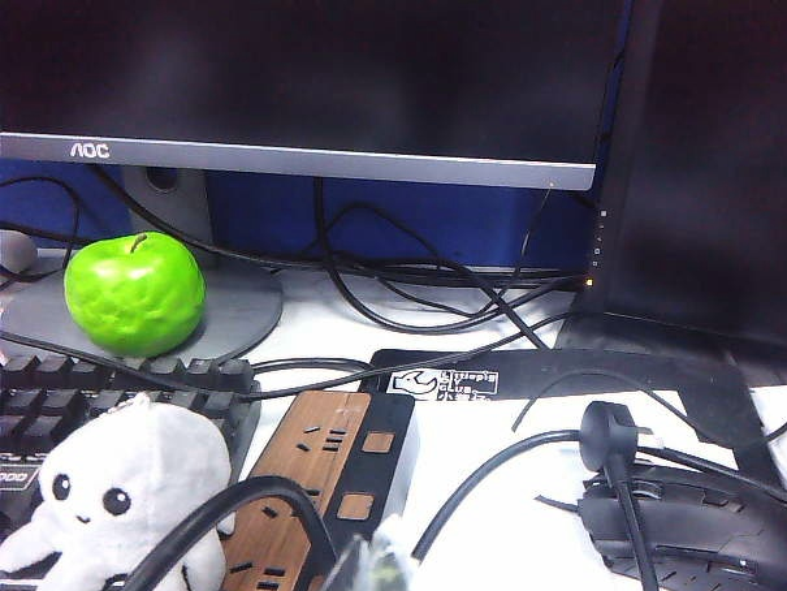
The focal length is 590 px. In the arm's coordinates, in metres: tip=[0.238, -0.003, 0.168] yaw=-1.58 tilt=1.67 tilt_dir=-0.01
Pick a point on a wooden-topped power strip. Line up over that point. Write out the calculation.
Wooden-topped power strip: pixel (345, 445)
Going straight down, the gripper lands: below the picture
Offset right in the picture ≈ -0.030 m
Offset up in the picture ≈ 0.167 m
Picture right, in the arm's axes = (cos(yaw), sin(yaw)) = (cos(-1.58), sin(-1.58)) = (-0.009, -1.000)
Picture up, in the arm's axes = (-sin(yaw), cos(yaw)) = (1.000, -0.009)
Move = offset right · picture right + offset up · picture up = -0.030 · (-0.009, -1.000) + 0.167 · (1.000, -0.009) = (0.167, 0.028) m
Goal = tip + move = (0.238, -0.003) + (0.167, 0.028) = (0.405, 0.025) m
Length of the move = √(0.167² + 0.028²) = 0.169 m
Lined up before the move (within 0.02 m)? 0.169 ≥ 0.02, so no
